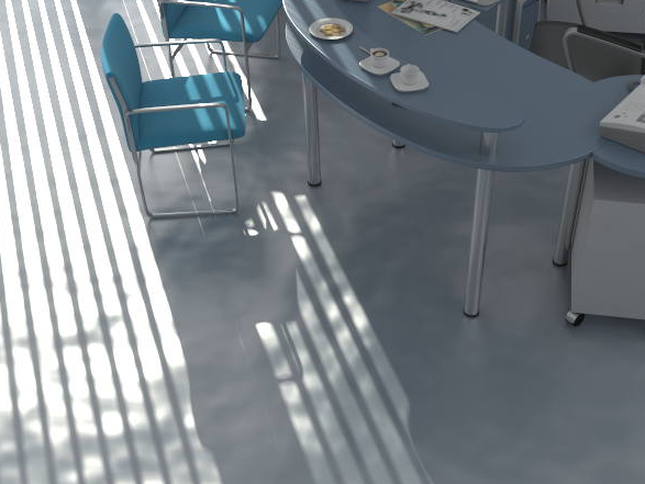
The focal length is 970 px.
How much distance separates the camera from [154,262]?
403 centimetres

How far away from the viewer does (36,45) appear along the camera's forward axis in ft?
17.8

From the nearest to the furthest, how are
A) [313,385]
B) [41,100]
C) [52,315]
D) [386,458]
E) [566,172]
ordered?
1. [386,458]
2. [313,385]
3. [52,315]
4. [566,172]
5. [41,100]

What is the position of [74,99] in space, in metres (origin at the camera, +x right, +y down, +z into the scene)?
(-1.24, -0.71, 5.01)

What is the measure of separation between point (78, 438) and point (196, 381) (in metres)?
0.45

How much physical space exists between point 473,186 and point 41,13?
2.83 m

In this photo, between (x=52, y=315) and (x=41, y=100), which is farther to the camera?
(x=41, y=100)

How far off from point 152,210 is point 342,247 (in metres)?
0.87

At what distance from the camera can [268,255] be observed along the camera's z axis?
13.3 feet

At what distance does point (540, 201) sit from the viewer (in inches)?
168

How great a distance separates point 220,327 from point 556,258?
138 cm

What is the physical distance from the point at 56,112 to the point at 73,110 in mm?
80

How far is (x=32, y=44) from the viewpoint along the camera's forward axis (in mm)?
5446

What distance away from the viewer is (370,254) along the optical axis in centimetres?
403

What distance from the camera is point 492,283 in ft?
12.7

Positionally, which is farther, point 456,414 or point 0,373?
point 0,373

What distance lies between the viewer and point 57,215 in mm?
4294

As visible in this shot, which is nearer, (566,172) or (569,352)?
(569,352)

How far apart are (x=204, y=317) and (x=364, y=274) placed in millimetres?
663

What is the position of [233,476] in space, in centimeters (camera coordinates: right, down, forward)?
(-29, 78, 320)

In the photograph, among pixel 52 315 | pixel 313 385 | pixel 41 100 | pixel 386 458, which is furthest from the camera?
pixel 41 100

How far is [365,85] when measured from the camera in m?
3.34

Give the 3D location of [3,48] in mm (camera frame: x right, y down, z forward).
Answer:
(-1711, -1034, 5416)
